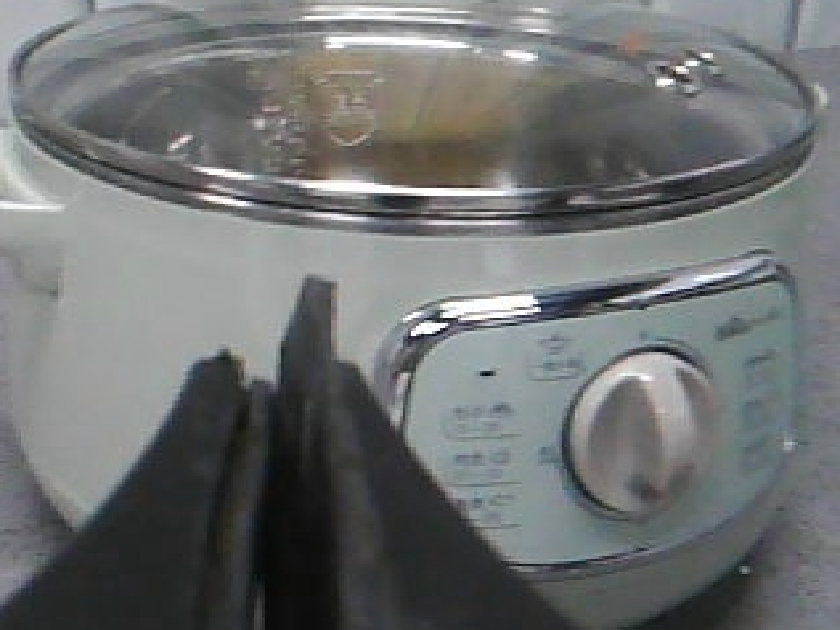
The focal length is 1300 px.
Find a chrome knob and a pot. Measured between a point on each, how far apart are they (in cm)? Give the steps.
Chrome knob: pixel (645, 419), depth ≈ 29.8 cm
Pot: pixel (549, 387), depth ≈ 29.6 cm
Offset across the image ≈ 2.3 cm
Depth offset = 29.8 − 29.6 = 0.2 cm
Total distance = √(offset across the image² + depth offset²) = √(2.3² + 0.2²) = 2.3 cm
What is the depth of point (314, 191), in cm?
29.6
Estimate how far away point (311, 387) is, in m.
0.116
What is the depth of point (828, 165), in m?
0.758
